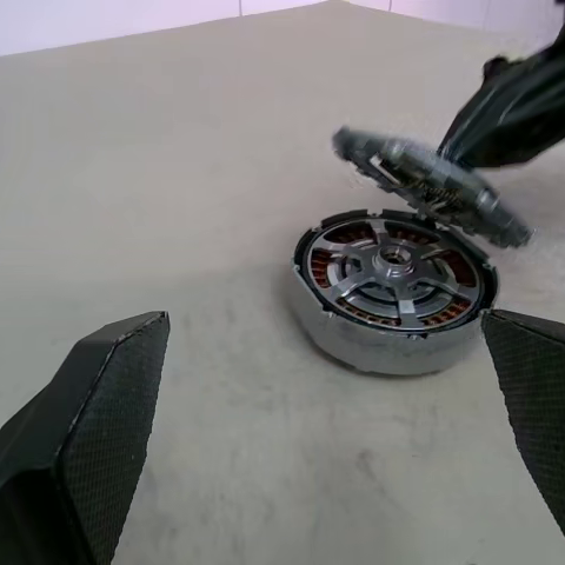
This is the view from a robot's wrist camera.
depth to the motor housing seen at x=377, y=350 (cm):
16.5
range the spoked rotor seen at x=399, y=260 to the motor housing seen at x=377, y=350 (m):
0.044
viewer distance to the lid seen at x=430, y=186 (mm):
164
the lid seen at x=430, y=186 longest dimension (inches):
3.2
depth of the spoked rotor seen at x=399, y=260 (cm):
19.0
